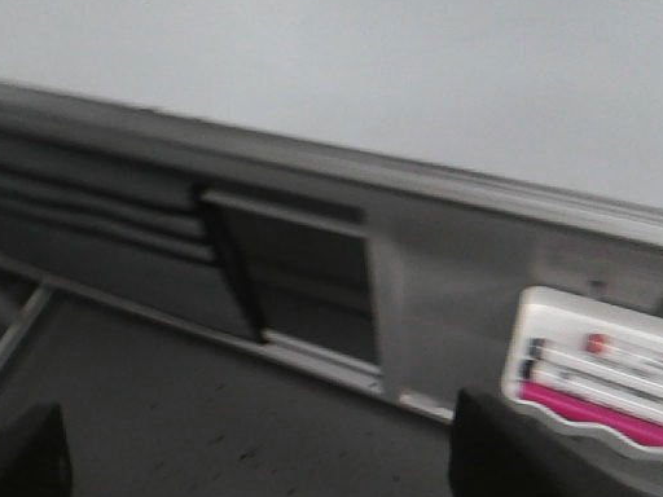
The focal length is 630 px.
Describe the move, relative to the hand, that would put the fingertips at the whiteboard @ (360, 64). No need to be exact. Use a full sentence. The end effector reaches the whiteboard @ (360, 64) with its fingertips after moving 53mm to the right, 55mm up and 240mm forward.
